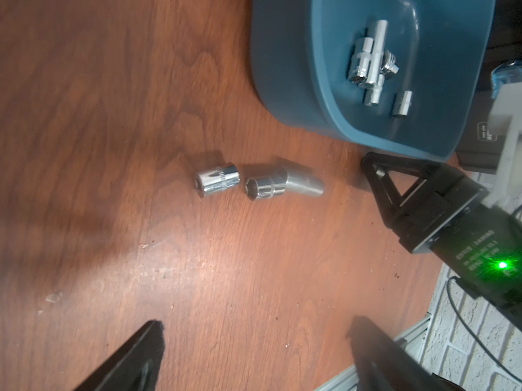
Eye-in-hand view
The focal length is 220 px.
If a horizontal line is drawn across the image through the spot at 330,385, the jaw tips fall above it.
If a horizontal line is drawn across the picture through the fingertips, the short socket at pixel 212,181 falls above it.
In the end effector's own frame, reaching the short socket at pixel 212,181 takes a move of 28 millimeters to the left, 37 millimeters up and 59 millimeters forward.
